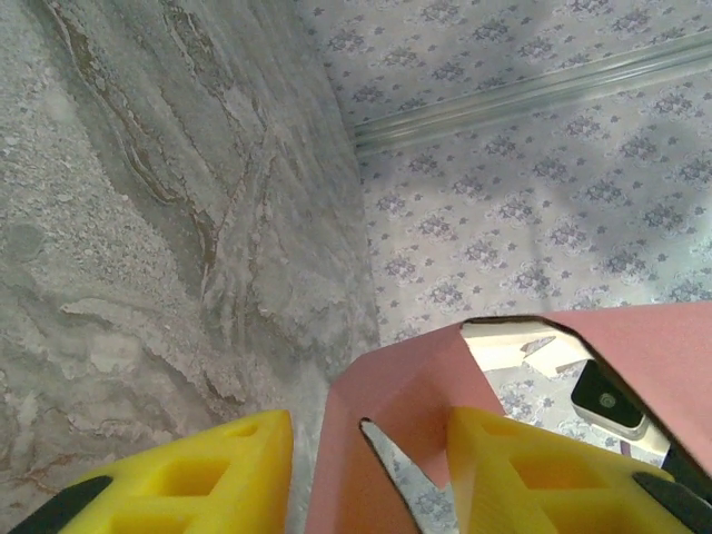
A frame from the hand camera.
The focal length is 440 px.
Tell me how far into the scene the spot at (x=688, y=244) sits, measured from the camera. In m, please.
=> 0.603 m
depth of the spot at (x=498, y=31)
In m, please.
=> 0.607 m
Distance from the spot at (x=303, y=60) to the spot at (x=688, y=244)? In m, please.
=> 0.570 m
